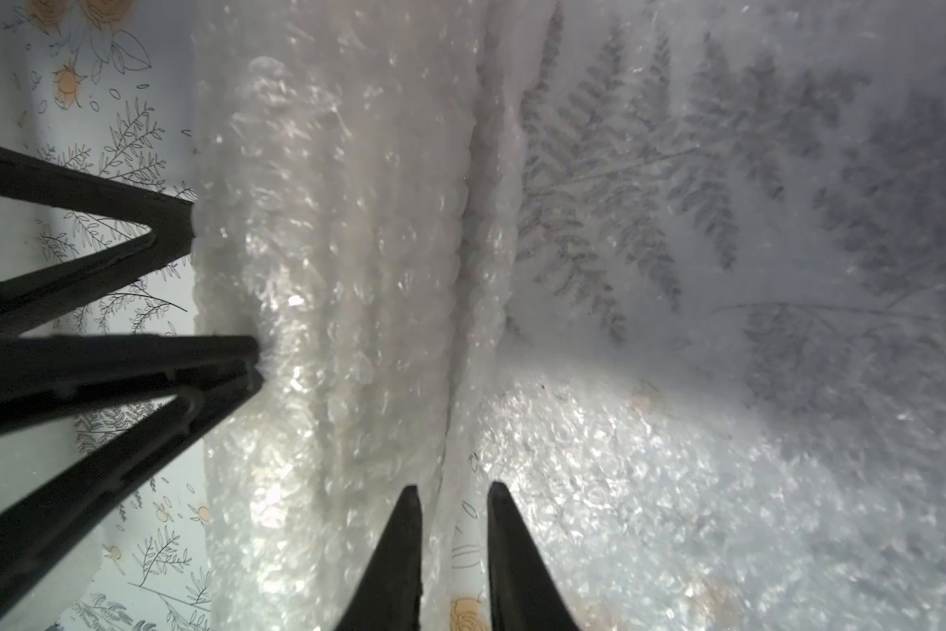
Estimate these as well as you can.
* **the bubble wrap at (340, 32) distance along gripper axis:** 34 millimeters.
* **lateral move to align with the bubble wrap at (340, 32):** Left 24 millimeters.
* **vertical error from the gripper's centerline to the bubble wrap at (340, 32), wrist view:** Up 95 millimeters.
